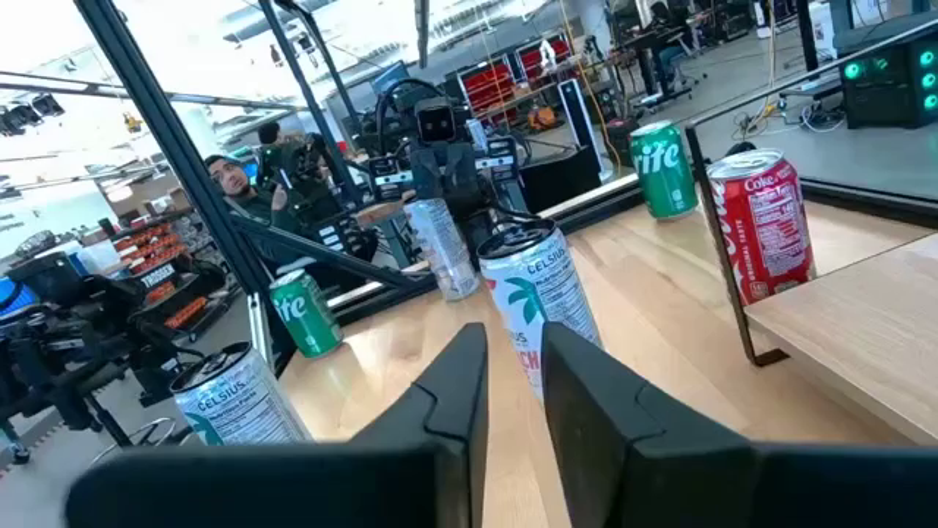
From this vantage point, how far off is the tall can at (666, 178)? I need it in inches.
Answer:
24in.
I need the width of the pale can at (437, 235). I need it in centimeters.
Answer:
6cm.
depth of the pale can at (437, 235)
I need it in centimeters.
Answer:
65cm.
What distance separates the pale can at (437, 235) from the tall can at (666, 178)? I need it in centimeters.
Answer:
31cm.
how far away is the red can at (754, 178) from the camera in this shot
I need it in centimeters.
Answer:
34cm.
